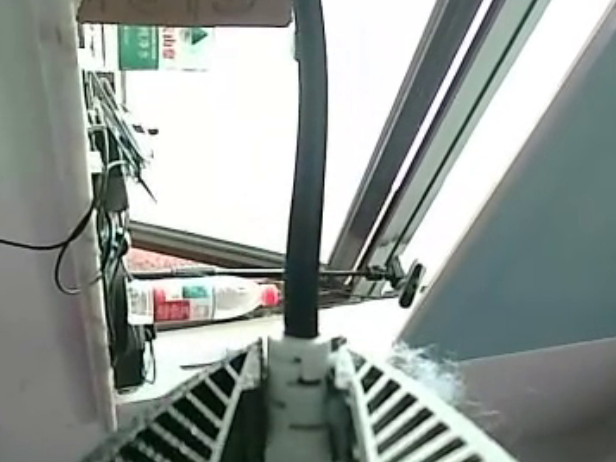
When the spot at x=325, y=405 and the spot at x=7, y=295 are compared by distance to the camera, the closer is the spot at x=325, y=405.
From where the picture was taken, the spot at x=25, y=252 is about 0.85 m away.
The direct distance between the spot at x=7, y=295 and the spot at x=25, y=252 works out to 0.10 m.
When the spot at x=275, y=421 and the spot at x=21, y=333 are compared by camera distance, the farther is the spot at x=21, y=333.
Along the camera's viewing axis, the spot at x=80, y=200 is 0.77 m out.
